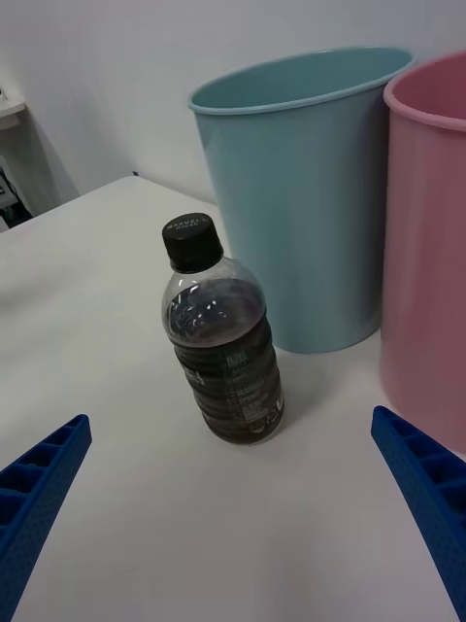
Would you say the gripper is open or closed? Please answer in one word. Open
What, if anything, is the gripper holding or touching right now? Nothing
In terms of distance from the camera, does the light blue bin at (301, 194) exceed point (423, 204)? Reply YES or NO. YES
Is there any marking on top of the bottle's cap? Yes, there is small, light lettering on the top of the black cap.
